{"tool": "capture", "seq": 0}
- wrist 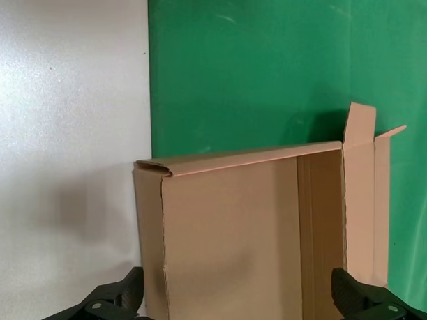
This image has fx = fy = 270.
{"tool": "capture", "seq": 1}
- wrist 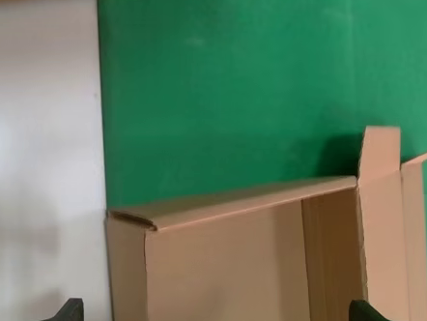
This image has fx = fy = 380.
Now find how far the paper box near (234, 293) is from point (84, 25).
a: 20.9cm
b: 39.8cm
a: 20.9cm
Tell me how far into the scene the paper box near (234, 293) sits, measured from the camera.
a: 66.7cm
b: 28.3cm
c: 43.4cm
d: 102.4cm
b: 28.3cm
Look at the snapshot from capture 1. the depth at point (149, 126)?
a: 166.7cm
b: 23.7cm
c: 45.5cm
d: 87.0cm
b: 23.7cm
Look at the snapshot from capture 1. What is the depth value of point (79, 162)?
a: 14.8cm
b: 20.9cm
b: 20.9cm
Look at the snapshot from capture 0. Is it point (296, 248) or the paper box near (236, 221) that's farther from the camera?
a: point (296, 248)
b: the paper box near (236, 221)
a: point (296, 248)
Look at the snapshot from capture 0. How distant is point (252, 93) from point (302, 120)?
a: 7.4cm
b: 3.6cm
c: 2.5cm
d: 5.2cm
a: 7.4cm
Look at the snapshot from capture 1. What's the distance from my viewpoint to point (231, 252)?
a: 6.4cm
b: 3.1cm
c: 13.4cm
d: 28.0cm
d: 28.0cm
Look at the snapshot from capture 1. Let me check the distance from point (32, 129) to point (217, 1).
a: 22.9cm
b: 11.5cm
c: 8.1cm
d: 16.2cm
d: 16.2cm
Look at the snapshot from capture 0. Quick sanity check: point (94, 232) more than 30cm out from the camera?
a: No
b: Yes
a: No
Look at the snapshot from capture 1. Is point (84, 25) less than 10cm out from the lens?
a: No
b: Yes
a: No
